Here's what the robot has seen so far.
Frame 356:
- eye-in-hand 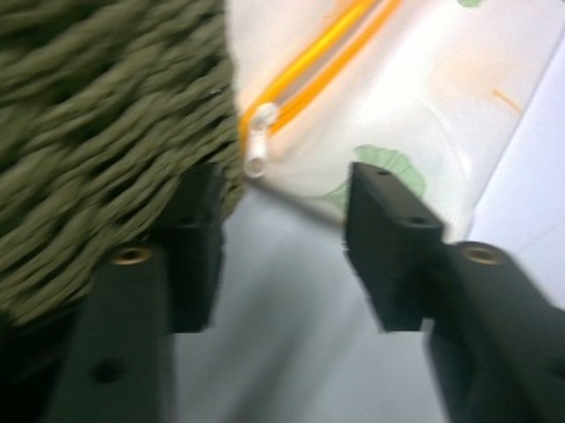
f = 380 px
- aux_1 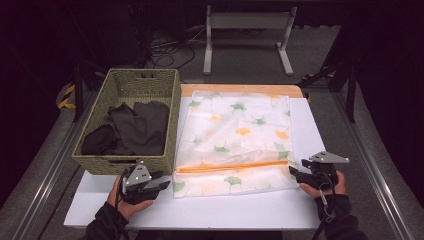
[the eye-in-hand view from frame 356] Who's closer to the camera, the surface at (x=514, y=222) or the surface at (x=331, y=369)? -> surface at (x=331, y=369)
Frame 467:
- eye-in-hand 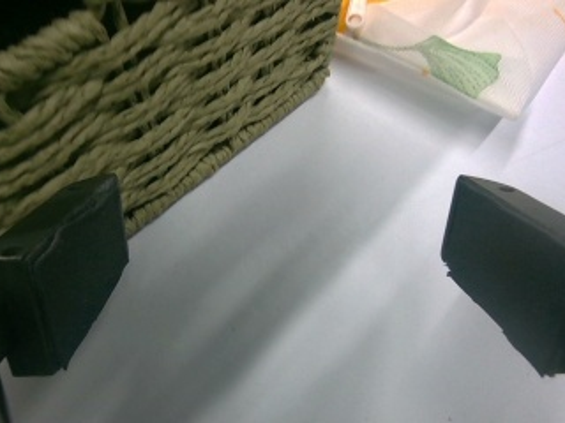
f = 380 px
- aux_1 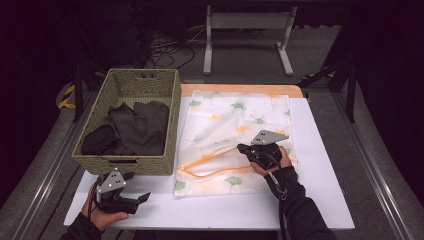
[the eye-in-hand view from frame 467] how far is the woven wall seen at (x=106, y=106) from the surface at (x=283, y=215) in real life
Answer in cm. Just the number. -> 6.8
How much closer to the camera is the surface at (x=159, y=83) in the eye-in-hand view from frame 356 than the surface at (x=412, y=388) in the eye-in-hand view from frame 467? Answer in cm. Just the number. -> 3.1
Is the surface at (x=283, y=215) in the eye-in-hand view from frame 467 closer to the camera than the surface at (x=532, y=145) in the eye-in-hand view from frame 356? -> Yes.
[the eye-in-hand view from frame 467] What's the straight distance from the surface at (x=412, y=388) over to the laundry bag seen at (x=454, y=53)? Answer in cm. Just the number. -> 13.2
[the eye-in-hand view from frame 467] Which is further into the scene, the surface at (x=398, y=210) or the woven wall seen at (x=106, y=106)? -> surface at (x=398, y=210)
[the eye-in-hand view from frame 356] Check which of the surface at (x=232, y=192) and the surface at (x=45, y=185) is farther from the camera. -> surface at (x=232, y=192)
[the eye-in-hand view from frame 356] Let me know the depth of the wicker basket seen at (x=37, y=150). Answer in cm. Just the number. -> 6.3
